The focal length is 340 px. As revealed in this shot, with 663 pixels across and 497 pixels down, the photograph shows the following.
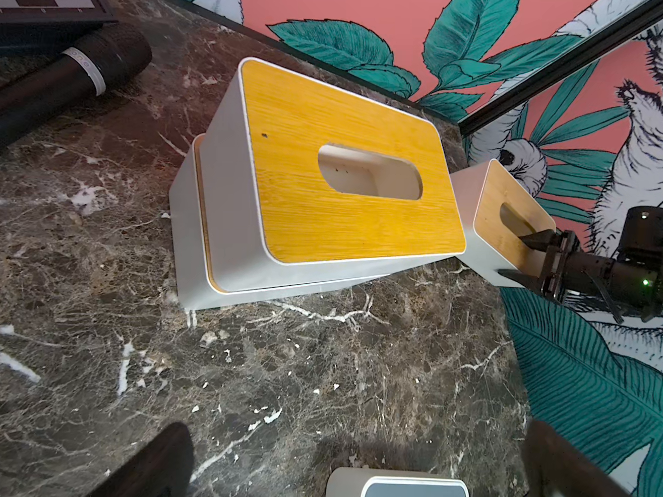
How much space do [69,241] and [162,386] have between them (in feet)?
0.460

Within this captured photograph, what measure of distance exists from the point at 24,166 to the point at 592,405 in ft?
2.969

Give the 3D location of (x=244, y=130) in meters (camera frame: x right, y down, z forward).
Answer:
(-0.050, -0.065, 0.204)

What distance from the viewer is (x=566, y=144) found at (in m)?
0.677

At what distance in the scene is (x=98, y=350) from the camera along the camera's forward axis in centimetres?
29.4

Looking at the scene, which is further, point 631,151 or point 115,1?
point 631,151

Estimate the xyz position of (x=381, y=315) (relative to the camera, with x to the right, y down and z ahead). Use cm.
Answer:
(7.4, 9.1, 48.9)

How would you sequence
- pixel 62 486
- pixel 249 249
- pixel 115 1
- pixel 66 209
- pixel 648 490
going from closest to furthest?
pixel 249 249
pixel 62 486
pixel 66 209
pixel 115 1
pixel 648 490

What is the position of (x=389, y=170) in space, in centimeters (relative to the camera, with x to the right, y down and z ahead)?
(5.2, -6.4, 29.5)

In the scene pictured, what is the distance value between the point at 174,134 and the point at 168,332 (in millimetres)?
198

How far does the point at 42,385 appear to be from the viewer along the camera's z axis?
0.270m

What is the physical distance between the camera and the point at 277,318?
394 millimetres

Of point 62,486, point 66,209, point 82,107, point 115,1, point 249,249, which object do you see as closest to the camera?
point 249,249

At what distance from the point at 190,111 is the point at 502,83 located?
0.657 meters

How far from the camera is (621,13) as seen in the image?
579 mm

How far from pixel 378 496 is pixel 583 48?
2.658 ft

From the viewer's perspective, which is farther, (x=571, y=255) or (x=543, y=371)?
(x=543, y=371)

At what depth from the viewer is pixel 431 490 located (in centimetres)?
38.3

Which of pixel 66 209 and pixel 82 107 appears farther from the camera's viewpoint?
pixel 82 107

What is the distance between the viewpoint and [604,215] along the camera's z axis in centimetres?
62.2

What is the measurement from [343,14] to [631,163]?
0.573m

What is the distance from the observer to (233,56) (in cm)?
45.2

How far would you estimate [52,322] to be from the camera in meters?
0.282
